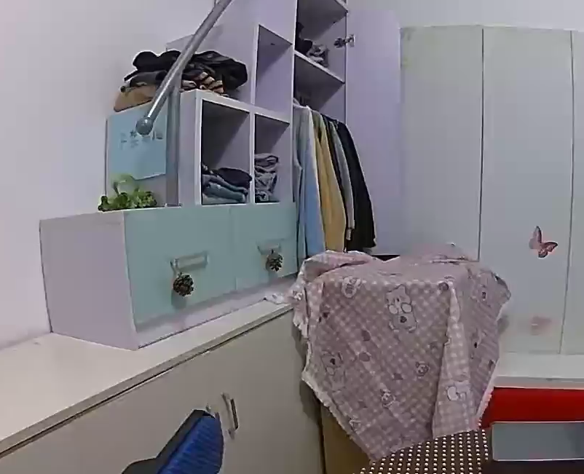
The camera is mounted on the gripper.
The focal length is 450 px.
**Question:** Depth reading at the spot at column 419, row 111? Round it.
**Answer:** About 1.9 meters.

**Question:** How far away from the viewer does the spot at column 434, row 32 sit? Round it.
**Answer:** Maybe 1.8 meters.

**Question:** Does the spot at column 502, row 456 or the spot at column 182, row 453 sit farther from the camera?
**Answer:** The spot at column 502, row 456.

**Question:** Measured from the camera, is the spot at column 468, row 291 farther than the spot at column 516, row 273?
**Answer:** nope

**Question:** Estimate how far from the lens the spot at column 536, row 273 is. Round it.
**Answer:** The camera is 1.7 meters from the spot at column 536, row 273.

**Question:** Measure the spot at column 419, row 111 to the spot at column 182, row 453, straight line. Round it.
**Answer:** I'd say 2.0 meters.

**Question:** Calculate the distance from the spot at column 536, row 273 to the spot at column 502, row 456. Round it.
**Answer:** Looks like 1.5 meters.

